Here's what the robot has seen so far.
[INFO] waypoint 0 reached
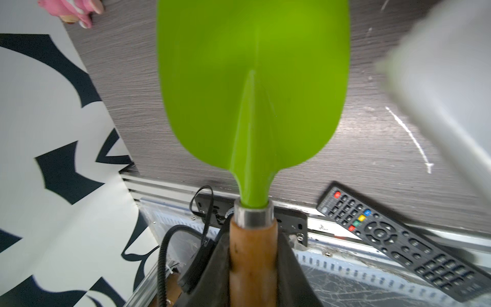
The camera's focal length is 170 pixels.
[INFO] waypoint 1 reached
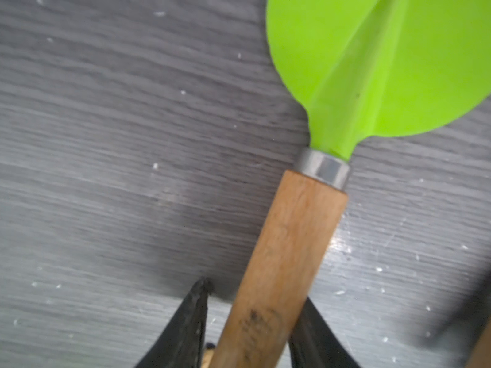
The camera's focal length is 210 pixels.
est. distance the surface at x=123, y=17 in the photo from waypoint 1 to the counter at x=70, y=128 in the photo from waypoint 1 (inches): 1.5
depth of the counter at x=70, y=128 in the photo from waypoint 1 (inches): 2.7
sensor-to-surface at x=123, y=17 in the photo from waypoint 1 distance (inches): 2.3
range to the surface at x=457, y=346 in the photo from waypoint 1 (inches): 4.3
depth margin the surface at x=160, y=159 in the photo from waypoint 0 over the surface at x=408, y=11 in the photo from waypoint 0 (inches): 7.3
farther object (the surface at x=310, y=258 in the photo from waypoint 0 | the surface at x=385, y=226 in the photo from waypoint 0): surface at x=310, y=258 in the photo from waypoint 0
